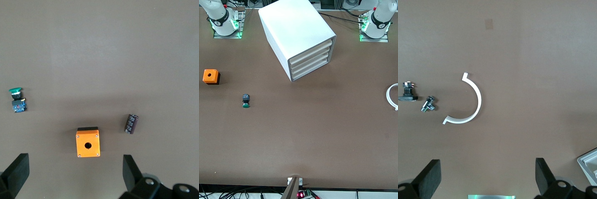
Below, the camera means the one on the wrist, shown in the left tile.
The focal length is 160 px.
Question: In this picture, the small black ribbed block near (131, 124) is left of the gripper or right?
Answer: Right

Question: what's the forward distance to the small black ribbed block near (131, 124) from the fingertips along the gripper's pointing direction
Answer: 35.1cm

